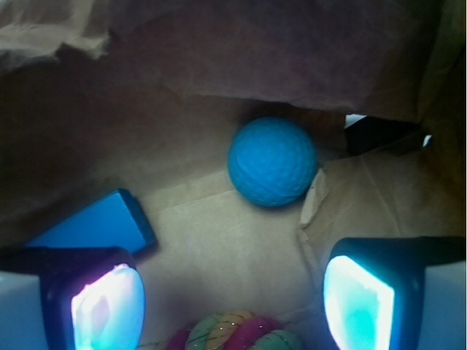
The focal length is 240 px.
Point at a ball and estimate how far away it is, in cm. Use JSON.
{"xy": [271, 165], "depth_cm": 9.3}
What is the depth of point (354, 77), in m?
0.065
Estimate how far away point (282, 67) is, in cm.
7.4
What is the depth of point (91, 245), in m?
0.102
